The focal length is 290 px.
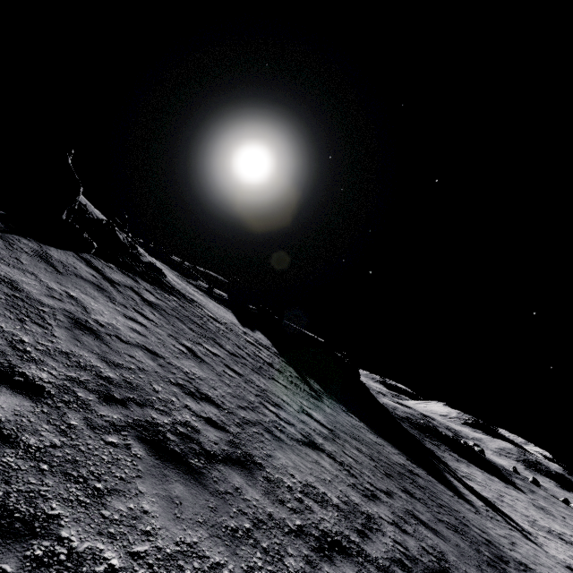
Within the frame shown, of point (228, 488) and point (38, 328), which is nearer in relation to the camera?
point (228, 488)

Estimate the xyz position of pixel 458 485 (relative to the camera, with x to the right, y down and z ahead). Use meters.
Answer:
(12.39, 14.32, 20.59)

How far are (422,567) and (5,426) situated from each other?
27.9ft

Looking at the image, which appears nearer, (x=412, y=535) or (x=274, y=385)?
(x=412, y=535)

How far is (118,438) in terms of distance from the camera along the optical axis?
14.3ft

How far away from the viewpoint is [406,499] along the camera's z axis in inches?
405

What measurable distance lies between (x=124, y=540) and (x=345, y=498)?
593 cm

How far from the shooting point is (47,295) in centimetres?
738

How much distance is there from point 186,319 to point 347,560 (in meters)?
12.1

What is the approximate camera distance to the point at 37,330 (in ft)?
18.4

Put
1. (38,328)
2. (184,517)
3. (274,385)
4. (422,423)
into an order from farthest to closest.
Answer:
1. (422,423)
2. (274,385)
3. (38,328)
4. (184,517)

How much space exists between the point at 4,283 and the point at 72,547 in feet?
20.9

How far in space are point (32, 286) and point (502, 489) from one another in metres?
47.9

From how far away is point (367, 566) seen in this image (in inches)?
207

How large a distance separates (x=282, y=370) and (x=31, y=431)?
1613 centimetres

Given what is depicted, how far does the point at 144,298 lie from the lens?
1317cm

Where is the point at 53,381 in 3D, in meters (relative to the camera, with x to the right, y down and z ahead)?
(-3.73, 1.52, 4.58)

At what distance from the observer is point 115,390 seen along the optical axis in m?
5.40

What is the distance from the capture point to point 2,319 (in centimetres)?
525

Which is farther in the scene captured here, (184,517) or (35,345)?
(35,345)

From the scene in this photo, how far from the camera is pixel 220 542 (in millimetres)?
3773

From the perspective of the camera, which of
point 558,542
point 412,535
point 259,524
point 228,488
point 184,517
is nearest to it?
point 184,517

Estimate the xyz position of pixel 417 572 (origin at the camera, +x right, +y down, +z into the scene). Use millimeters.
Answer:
(2813, 6135, 6145)
